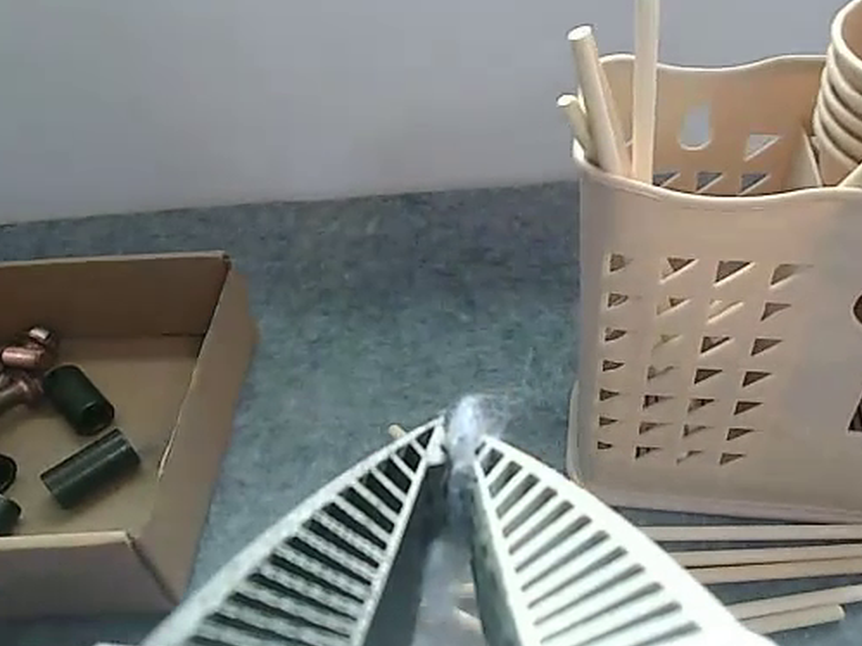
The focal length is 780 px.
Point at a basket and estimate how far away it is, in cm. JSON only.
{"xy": [726, 354], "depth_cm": 25.1}
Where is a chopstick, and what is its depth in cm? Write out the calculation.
Position in the image: (588, 66)
Opposite edges: (578, 28), (616, 174)
Size in pixels = sqrt((616 - 578)^2 + (174 - 28)^2) = 151 px
Physical size: about 4.0 cm
Depth = focal length * physical size / size in pixels = 780 * 4.0 / 151 = 20.7 cm
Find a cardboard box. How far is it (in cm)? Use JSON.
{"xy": [159, 329], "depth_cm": 39.2}
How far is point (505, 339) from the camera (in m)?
0.391
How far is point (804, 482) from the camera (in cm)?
29.5
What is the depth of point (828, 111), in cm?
22.1
